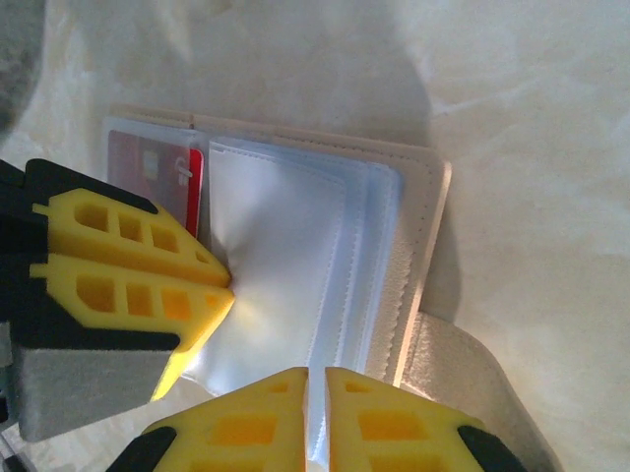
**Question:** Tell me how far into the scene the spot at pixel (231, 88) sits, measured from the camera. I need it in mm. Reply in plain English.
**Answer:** That's 137 millimetres.

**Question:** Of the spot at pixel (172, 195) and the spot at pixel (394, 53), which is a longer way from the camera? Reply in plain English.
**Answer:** It's the spot at pixel (172, 195).

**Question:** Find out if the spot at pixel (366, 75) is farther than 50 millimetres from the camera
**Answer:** yes

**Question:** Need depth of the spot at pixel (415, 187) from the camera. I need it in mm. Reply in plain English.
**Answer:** Around 99 millimetres.

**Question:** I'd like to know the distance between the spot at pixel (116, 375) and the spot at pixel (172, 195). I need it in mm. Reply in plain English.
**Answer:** They're about 82 millimetres apart.

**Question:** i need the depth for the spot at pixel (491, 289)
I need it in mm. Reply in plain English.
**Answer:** It's about 92 millimetres away.

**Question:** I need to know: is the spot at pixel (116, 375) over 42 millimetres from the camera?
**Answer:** yes

